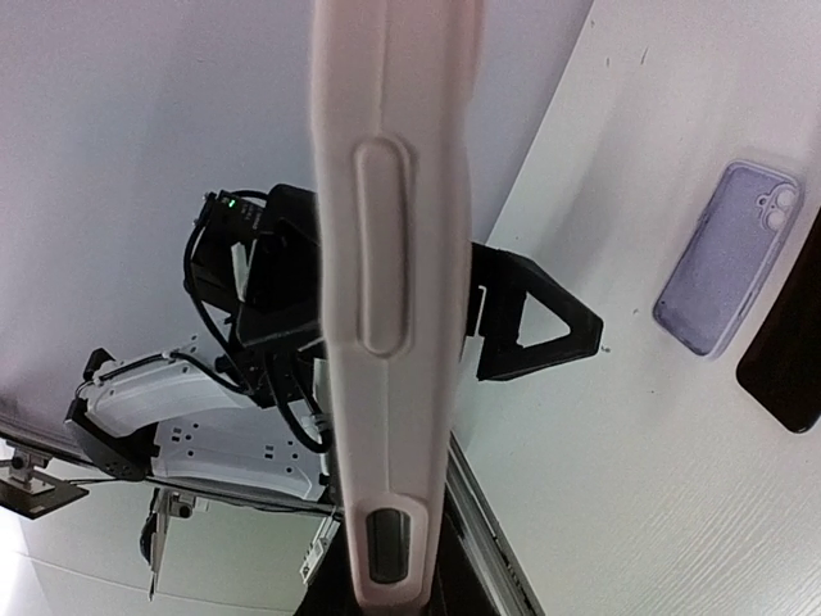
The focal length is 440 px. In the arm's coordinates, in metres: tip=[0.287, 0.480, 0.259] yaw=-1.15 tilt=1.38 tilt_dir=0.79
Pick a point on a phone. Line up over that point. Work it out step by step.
Phone: at (706, 300)
Going straight down, the gripper lands at: (771, 510)
Offset right in the image ≈ 0.013 m, ignoring height (the point only appears left of the landing spot because of the viewpoint)
Offset up in the image ≈ 0.159 m
Image right, in the arm's axes = (cos(yaw), sin(yaw)) = (cos(-1.15), sin(-1.15)) = (0.408, -0.913)
Image up, in the arm's axes = (-sin(yaw), cos(yaw)) = (0.913, 0.408)
Move = offset right · image right + offset up · image up = 0.013 · (0.408, -0.913) + 0.159 · (0.913, 0.408) = (0.150, 0.053) m
New position = tip + move = (0.287, 0.480) + (0.150, 0.053) = (0.437, 0.533) m
Length of the move = √(0.150² + 0.053²) = 0.159 m
Lined up before moving (within 0.02 m)? 0.159 ≥ 0.02, so no
